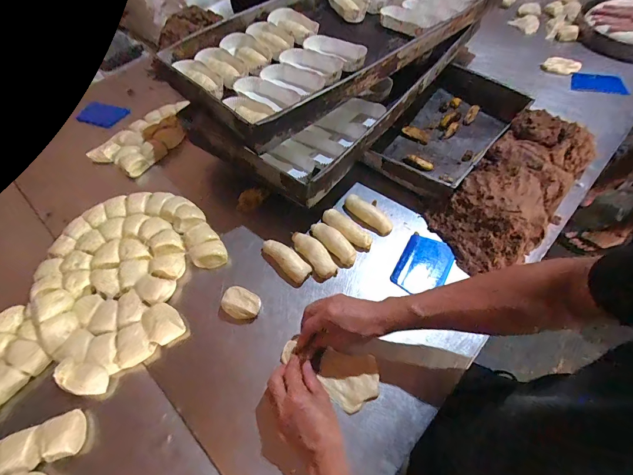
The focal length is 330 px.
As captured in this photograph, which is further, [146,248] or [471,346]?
[146,248]

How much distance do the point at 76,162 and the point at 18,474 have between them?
2.076 feet

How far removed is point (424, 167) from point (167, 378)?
0.629 meters

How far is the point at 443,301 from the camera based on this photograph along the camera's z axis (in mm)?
426

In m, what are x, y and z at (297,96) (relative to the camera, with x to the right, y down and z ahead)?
(-0.036, -0.273, 0.634)

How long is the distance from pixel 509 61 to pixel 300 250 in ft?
2.780

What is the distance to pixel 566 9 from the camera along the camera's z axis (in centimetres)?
107.5

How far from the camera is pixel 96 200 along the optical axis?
2.440ft

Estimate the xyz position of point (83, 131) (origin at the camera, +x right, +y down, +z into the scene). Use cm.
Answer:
(-58.8, -26.6, 83.0)

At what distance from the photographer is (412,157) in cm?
72.0

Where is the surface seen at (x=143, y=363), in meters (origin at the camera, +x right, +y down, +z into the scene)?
(-0.276, 0.200, 0.522)

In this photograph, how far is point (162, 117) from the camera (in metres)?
0.857

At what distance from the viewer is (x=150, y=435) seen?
472 mm

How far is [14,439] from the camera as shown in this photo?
453 millimetres

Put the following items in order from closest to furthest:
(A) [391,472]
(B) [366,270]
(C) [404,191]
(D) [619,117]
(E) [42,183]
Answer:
(A) [391,472], (B) [366,270], (C) [404,191], (E) [42,183], (D) [619,117]

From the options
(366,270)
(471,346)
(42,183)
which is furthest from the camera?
(42,183)

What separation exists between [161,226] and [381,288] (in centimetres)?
43.4

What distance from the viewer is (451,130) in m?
0.781

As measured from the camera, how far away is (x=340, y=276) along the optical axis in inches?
22.93

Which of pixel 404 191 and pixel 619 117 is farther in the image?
pixel 619 117

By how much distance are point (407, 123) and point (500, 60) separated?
429 mm

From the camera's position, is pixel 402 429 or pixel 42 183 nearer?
pixel 402 429

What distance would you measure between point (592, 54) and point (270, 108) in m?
0.922
